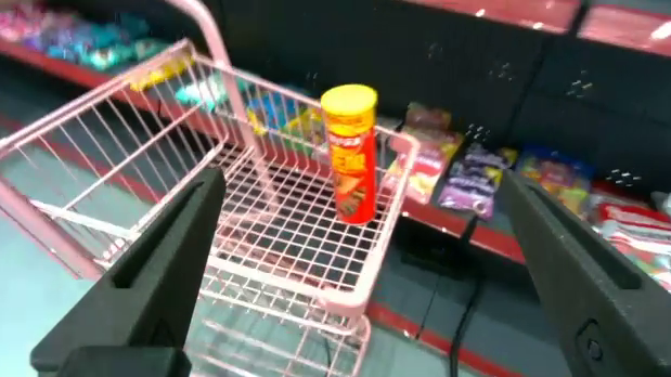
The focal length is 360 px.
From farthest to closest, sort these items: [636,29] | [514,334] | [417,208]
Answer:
[514,334]
[417,208]
[636,29]

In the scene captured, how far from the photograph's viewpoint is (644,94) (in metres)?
0.70

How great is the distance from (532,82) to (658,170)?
13.38 inches

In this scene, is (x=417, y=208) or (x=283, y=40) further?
(x=283, y=40)

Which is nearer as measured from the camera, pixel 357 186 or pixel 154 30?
pixel 357 186

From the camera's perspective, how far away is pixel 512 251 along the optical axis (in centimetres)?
68.8

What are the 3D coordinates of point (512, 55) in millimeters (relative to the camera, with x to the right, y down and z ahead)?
(386, -289, 765)

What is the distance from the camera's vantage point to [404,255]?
107.8cm

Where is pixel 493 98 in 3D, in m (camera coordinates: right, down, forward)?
(0.378, -0.215, 0.838)

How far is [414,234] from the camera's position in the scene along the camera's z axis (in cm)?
111.3

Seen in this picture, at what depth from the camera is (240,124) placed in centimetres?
71.1

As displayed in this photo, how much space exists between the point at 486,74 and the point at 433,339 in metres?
0.70

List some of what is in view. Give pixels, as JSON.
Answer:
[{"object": "cart", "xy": [295, 230]}]

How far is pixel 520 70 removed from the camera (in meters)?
0.78

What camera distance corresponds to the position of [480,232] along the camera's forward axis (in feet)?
2.32

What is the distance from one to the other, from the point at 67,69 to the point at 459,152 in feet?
4.01

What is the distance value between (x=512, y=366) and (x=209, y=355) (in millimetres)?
822

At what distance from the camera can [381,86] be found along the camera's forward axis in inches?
37.21
